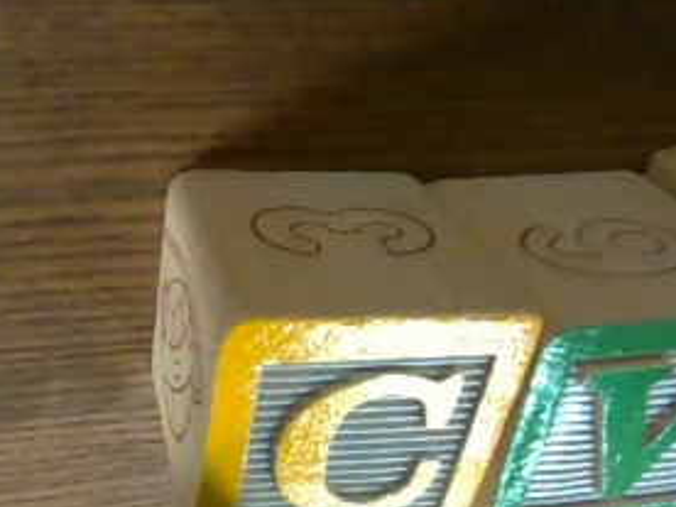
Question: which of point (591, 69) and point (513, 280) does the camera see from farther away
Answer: point (591, 69)

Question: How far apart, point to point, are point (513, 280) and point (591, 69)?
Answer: 0.034 metres

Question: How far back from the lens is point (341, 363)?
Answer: 0.071 metres

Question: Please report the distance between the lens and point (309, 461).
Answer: 0.076 metres

